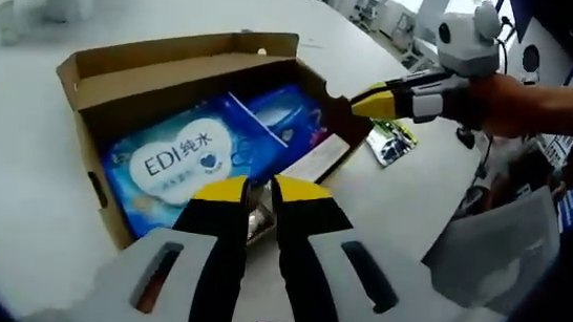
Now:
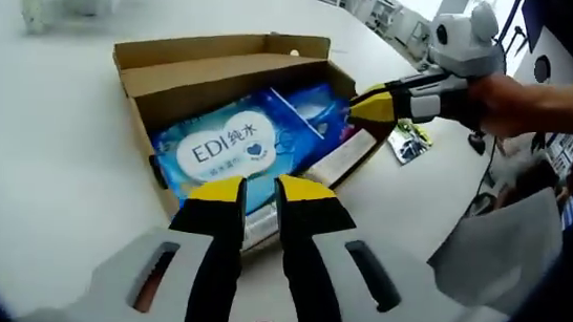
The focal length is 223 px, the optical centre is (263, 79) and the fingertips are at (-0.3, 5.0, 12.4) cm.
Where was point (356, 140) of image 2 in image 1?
[326, 145]
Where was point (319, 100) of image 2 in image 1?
[284, 103]
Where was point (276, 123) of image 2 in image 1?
[234, 131]
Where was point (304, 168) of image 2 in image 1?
[264, 179]
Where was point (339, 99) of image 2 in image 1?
[309, 100]
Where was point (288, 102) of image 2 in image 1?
[247, 107]
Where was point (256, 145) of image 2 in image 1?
[210, 156]
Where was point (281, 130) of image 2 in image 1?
[239, 139]
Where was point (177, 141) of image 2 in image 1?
[131, 152]
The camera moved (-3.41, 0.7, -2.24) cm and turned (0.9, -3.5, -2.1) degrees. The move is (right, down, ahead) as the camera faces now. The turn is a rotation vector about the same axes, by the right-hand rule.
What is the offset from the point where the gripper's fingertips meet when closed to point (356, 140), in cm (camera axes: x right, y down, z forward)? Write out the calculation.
Match in image 1: (326, 145)
Lens distortion: too large to triangulate
Estimated depth ≈ 25.2 cm
Right of the camera ≈ 11.5 cm
Down from the camera ≈ 7.5 cm
From the fingertips = (right, down, depth) - fingertips = (11.5, 7.5, 25.2) - (-0.3, 5.0, 12.4) = (11.8, 2.5, 12.8) cm
Between the fingers? no
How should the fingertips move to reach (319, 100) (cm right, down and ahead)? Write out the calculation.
Match in image 1: (284, 103)
Lens distortion: too large to triangulate
Estimated depth ≈ 29.8 cm
Right of the camera ≈ 7.7 cm
Down from the camera ≈ 2.8 cm
From the fingertips = (right, down, depth) - fingertips = (7.7, 2.8, 29.8) - (-0.3, 5.0, 12.4) = (8.0, -2.2, 17.4) cm
Between the fingers? no
